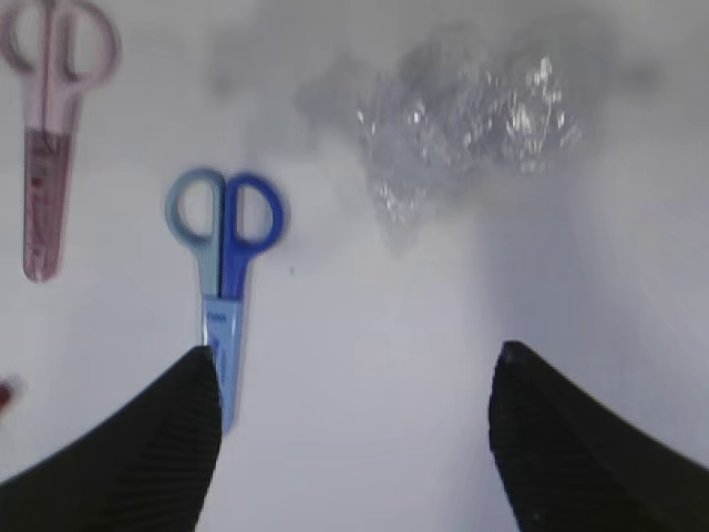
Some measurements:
Query: Could you work out how far sideways the hand needs to shift to line up with the blue-handled scissors located at (225, 249)?
1. right by 55mm 2. left by 55mm
Result: 2
Query: how far in front of the tool tip is the blue-handled scissors located at (225, 249), along the approach
1. 227mm 2. 126mm
Result: 2
